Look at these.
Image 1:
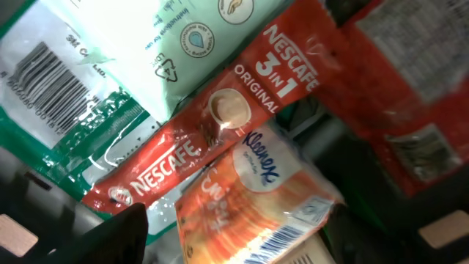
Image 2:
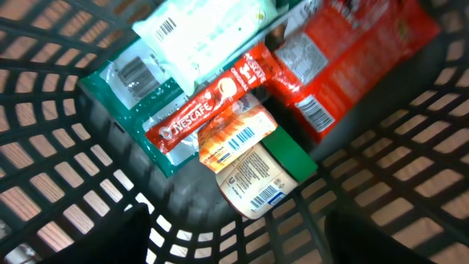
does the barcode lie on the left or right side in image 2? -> right
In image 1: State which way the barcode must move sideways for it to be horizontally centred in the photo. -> right
